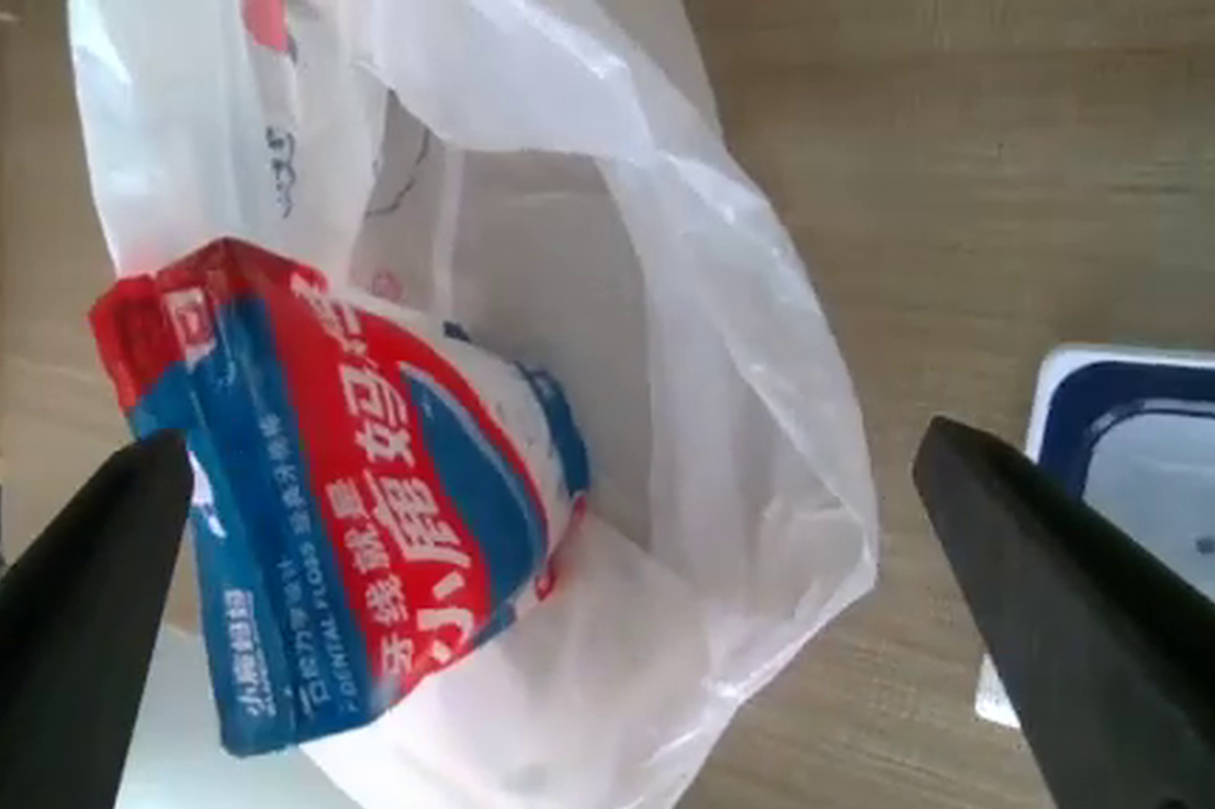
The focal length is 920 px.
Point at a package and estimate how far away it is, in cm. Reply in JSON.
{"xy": [367, 565], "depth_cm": 26.8}
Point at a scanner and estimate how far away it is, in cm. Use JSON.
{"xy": [1210, 565], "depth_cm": 20.9}
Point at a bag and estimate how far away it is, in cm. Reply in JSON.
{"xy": [734, 336], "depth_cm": 28.0}
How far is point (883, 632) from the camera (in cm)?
30.7
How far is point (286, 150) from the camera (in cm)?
30.9
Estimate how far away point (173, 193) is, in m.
0.266
